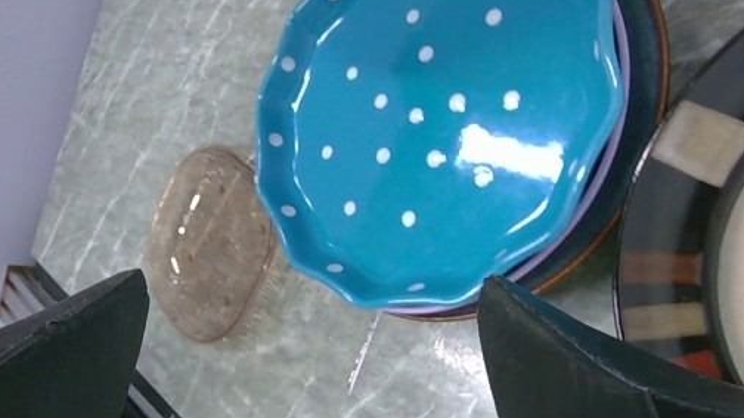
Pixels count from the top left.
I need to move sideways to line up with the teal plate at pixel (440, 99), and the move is 5.8 cm to the right.
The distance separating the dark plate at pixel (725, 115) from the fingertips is 16.4 cm.
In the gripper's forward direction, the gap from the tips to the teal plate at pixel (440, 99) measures 14.1 cm.
